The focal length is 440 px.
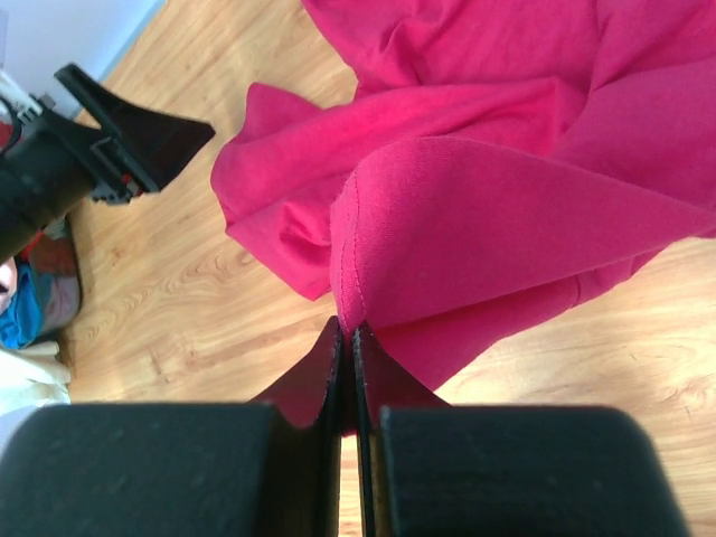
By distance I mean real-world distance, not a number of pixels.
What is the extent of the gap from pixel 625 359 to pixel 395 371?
253 mm

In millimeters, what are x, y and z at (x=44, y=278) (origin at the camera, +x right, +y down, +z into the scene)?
(-473, 17, 656)

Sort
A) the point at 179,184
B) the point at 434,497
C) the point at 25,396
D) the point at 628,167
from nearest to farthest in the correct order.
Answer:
the point at 434,497
the point at 628,167
the point at 179,184
the point at 25,396

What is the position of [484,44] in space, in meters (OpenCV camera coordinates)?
(0.095, -0.161, 0.311)

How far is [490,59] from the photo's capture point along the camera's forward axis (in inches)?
12.21

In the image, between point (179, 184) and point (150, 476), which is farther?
point (179, 184)

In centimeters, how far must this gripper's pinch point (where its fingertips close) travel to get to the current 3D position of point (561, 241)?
8.7

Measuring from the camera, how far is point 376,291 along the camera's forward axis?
0.143 metres

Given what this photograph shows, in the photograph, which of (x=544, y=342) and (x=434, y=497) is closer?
(x=434, y=497)

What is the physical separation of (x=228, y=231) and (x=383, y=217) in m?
0.342

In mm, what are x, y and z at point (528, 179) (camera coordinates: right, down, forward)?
(63, -31, 156)

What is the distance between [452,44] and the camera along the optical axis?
1.055ft

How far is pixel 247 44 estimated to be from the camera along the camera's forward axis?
0.454 m

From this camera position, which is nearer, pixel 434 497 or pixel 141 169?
pixel 434 497

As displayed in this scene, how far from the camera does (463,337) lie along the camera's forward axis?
0.170 metres

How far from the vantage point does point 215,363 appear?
52.8 centimetres

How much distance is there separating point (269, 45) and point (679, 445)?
0.475 meters

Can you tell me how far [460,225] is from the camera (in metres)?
0.152

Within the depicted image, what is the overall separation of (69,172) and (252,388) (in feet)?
0.942

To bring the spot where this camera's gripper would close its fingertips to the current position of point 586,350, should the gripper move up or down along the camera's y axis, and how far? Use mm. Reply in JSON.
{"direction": "down", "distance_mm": 37}

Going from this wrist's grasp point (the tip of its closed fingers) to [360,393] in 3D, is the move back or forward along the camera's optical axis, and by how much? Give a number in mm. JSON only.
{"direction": "back", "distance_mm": 65}

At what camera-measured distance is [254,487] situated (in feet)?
0.099

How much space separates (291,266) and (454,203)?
0.247 m

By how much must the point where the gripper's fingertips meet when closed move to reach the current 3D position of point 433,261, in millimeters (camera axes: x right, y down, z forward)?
(29, -22, 2)

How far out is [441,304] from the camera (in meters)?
0.154

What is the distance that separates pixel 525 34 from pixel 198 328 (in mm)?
464

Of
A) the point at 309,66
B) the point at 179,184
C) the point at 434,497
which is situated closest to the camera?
the point at 434,497
